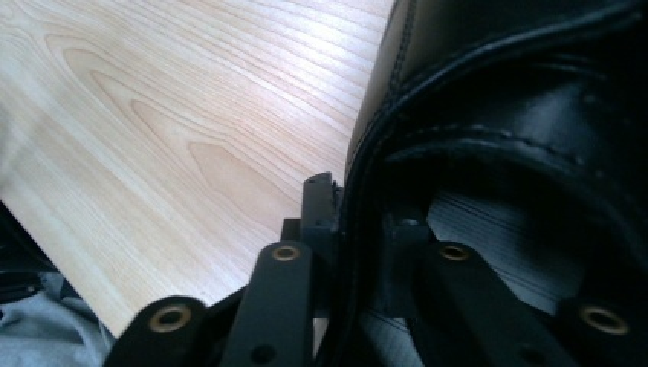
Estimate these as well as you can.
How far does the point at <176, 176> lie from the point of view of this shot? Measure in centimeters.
approx. 19.9 cm
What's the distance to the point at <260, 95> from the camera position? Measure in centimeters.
approx. 18.3 cm
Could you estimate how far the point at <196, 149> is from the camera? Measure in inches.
approx. 7.7 in
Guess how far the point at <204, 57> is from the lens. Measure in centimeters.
approx. 20.0 cm
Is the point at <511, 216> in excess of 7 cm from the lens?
yes
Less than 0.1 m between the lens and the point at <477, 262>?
yes
